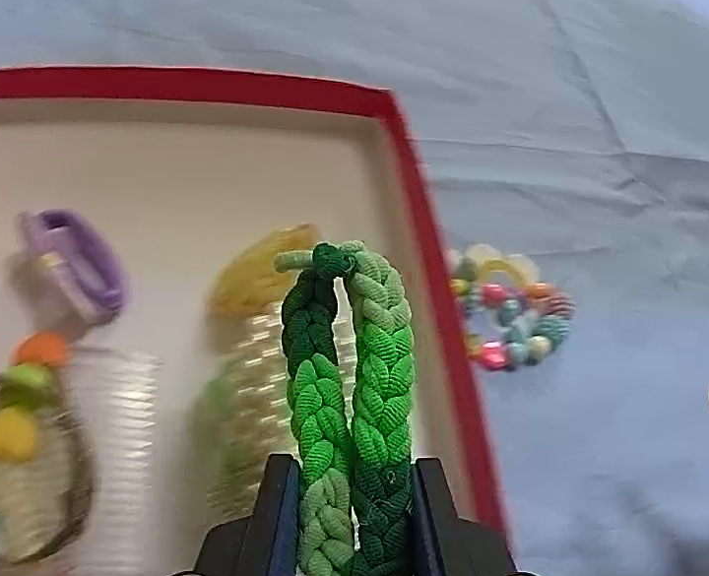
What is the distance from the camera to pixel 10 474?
15.2cm

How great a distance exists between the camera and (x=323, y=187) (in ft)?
0.864

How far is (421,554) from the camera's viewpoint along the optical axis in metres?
0.092

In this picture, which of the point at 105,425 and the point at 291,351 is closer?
the point at 291,351

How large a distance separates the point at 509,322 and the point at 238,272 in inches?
4.45

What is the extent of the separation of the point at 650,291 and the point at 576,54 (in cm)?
19.4

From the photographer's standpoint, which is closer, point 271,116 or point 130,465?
point 130,465

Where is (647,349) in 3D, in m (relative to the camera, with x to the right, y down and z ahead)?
(0.139, 0.028, 0.265)

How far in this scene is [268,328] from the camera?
0.182m

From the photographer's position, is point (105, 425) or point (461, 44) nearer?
point (105, 425)

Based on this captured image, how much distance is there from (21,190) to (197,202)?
2.99 inches

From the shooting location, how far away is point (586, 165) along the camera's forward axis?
32.5 centimetres

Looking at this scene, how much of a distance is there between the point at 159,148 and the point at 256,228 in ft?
0.196

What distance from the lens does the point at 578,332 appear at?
0.259 m

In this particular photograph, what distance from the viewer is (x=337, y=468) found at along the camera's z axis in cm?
11.3

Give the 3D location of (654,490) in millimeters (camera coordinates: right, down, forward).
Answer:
(126, 84, 223)

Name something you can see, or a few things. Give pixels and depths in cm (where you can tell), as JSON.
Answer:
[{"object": "green braided bracelet", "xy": [352, 402]}, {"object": "beaded bracelet", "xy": [514, 313]}, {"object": "red-rimmed tray", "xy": [418, 224], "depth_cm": 24.3}]

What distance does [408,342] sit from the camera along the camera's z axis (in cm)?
12.5
